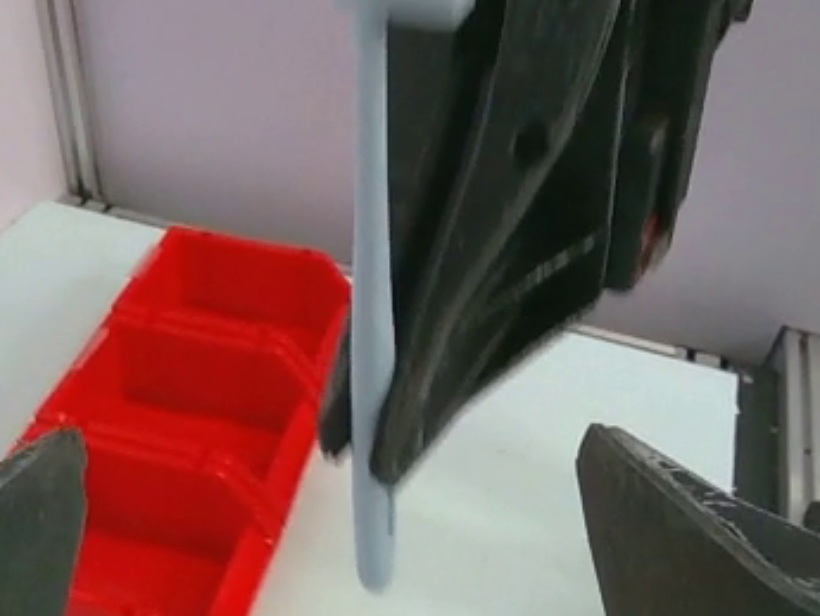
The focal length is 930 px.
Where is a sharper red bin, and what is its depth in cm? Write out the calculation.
Location: (196, 457)
Edge pixels: (46, 397), (295, 492)
Span in pixels = √((295 − 46)² + (492 − 397)²) = 267 px
True span ≈ 18.4 cm
Distance from the camera = focal length × true span ÷ span in pixels = 930 × 18.4 ÷ 267 = 64.1 cm
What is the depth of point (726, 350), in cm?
88.7
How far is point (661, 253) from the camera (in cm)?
23.7
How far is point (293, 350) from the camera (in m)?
0.703
